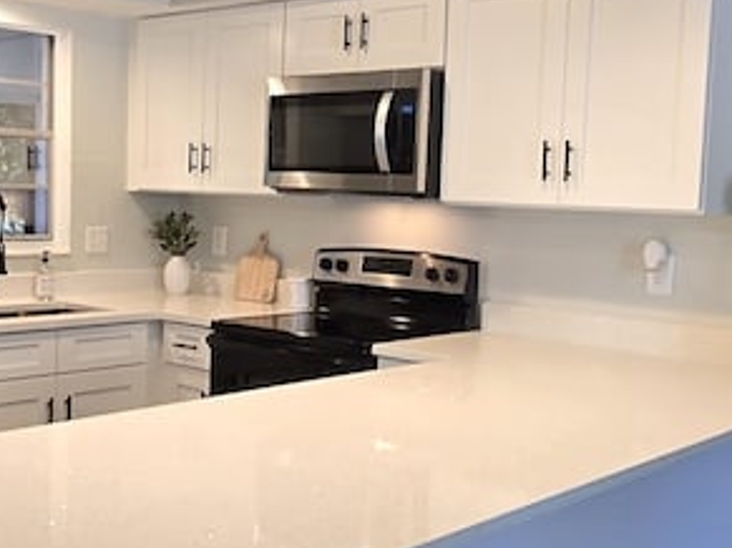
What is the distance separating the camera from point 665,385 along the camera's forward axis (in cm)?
267

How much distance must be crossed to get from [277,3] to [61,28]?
988 mm

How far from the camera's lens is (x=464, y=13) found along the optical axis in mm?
3304

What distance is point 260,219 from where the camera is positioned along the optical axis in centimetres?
441

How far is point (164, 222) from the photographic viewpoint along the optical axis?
456 cm

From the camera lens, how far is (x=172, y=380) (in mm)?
3977

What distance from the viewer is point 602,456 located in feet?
6.30

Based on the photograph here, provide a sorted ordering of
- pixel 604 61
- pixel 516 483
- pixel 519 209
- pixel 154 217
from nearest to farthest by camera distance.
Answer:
pixel 516 483 < pixel 604 61 < pixel 519 209 < pixel 154 217

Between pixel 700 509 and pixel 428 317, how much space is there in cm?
115

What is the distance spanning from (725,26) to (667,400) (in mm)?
1088

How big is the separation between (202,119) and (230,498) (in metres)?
2.79

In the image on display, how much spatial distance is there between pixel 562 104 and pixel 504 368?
2.73 feet

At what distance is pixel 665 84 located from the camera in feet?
9.51

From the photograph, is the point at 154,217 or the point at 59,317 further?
the point at 154,217

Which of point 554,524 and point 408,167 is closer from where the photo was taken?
point 554,524

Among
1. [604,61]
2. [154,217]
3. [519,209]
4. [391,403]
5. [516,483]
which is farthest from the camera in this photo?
[154,217]

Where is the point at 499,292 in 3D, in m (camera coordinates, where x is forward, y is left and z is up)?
(3.64, -0.46, -0.07)

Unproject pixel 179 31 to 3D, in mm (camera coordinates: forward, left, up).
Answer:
(4218, 772, 1005)

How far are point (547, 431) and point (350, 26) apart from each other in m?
1.97

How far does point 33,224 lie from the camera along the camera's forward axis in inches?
168

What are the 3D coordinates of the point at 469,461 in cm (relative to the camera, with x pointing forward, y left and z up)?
(185, -18, -33)

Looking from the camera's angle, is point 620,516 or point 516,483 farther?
point 620,516

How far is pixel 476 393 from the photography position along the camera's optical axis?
8.05 feet
